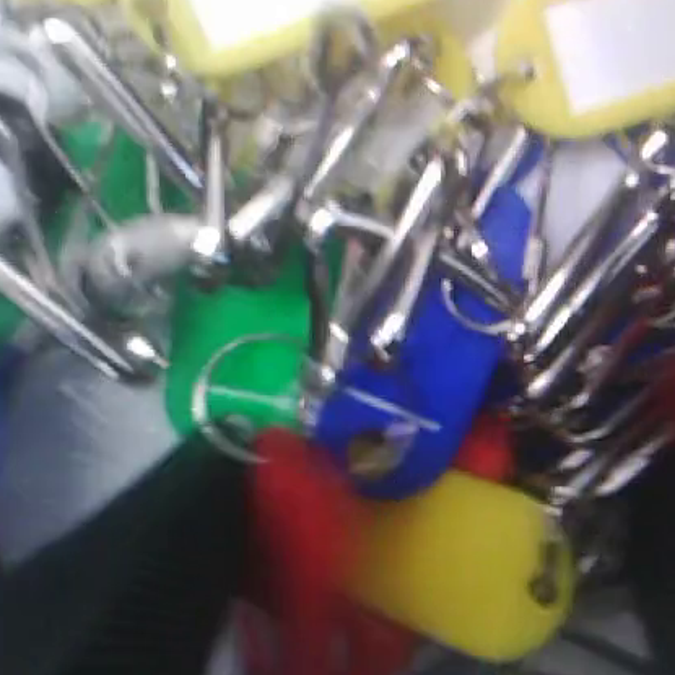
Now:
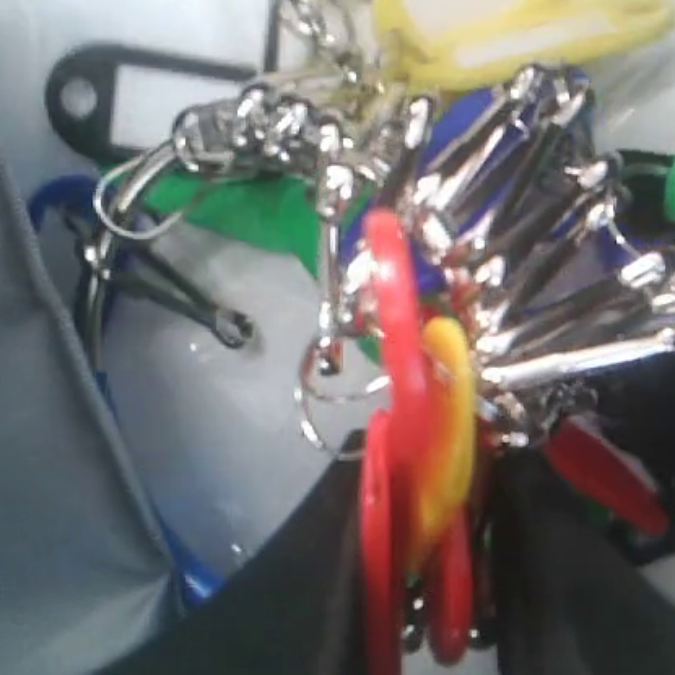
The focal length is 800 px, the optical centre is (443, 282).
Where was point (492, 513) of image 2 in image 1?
on the gripper
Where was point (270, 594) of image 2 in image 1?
on the gripper
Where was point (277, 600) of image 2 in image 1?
on the gripper
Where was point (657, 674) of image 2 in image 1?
on the gripper
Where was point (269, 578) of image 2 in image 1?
on the gripper
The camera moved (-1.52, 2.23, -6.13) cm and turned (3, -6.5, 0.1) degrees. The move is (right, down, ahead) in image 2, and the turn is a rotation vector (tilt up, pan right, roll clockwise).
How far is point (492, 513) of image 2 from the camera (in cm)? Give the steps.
Same point in image 1: it moves with the camera, so can't triangulate
Estimated depth ≈ 10.3 cm
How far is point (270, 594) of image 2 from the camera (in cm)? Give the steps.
Same point in image 1: it moves with the camera, so can't triangulate
Estimated depth ≈ 7.4 cm
